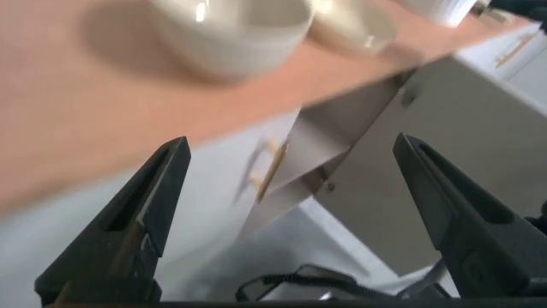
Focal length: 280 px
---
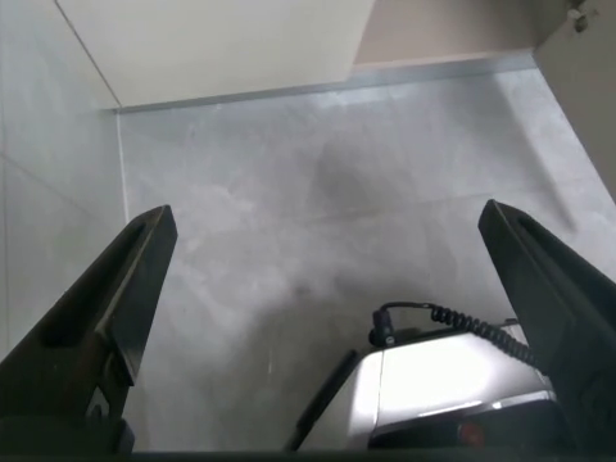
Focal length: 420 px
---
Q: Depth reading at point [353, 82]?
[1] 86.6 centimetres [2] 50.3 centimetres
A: 1
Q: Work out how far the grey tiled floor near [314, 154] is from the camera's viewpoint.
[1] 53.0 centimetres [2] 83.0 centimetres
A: 2
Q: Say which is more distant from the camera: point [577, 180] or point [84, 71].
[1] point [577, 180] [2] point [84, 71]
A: 1
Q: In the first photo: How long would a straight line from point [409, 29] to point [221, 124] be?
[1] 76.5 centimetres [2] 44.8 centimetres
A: 2
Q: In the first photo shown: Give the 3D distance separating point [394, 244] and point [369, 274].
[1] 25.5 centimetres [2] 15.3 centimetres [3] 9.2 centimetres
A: 1
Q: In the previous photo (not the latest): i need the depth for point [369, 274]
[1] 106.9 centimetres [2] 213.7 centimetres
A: 1
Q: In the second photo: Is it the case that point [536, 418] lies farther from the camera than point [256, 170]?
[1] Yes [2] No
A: 2
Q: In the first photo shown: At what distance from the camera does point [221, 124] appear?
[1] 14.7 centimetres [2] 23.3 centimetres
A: 2
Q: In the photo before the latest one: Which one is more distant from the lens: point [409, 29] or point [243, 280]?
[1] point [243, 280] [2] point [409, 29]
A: 1
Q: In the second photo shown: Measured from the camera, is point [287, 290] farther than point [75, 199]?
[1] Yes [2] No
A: 1
